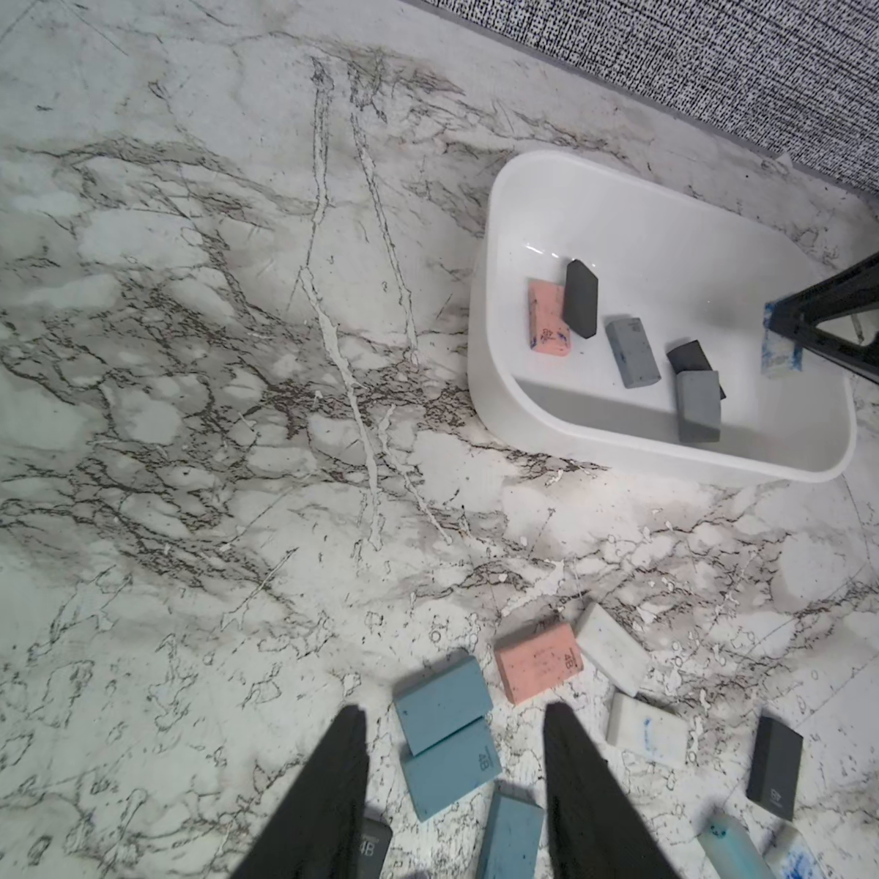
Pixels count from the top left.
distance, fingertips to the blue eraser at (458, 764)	6.2 in
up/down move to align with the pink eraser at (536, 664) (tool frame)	Down by 4.6 in
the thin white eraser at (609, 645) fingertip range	7.8 in
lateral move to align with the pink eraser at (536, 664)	Right by 1.8 in
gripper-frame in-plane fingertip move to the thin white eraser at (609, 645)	Right by 3.5 in, then down by 4.8 in
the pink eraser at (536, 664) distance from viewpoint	9.9 in
